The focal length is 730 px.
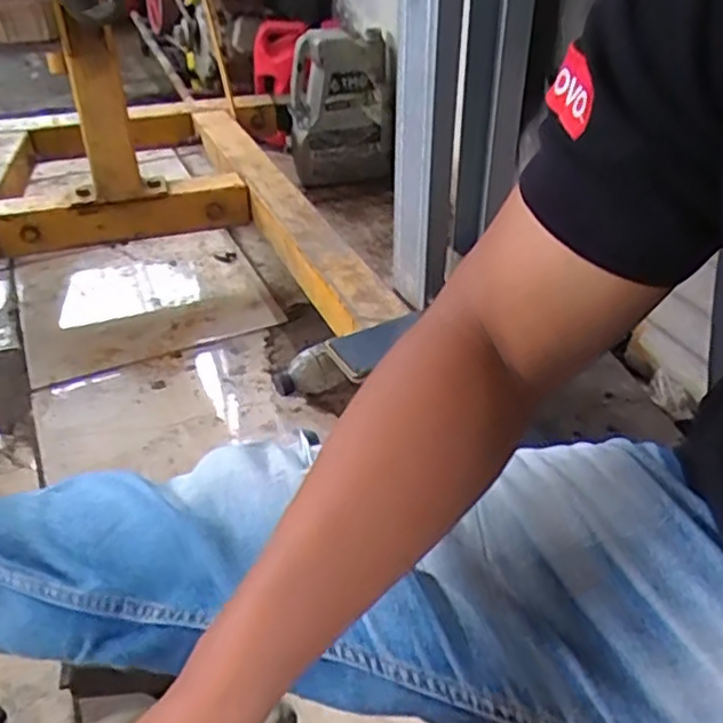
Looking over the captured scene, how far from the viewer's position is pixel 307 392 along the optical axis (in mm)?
1026

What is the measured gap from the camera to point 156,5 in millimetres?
2014

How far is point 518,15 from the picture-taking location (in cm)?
72.6

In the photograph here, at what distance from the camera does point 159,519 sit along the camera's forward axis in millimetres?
501

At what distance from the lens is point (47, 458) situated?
95.3cm

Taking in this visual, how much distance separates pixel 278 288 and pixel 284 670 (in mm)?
979

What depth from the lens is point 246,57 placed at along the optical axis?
1.62m

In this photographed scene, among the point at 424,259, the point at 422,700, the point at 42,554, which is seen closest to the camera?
the point at 422,700

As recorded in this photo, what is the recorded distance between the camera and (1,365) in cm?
110.8

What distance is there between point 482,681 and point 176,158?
1527 mm

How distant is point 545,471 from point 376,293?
20.38 inches

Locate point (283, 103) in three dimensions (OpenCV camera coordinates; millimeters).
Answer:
(-166, -547, 1539)

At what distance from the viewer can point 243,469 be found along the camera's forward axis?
1.634 ft

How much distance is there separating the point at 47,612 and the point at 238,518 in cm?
14.5

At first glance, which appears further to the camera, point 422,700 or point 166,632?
point 166,632

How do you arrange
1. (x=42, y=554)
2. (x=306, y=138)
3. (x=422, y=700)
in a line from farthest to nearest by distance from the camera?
(x=306, y=138)
(x=42, y=554)
(x=422, y=700)

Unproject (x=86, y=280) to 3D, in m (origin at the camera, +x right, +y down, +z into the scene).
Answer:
(-0.480, -0.141, 1.267)

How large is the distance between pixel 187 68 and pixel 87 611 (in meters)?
1.75

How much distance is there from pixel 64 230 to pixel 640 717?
3.471 ft

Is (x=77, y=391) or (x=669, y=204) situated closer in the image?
(x=669, y=204)

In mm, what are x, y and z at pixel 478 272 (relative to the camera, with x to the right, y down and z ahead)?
(58, -44, 361)

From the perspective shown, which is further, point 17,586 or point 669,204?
point 17,586

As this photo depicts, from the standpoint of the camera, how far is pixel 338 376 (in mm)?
1026
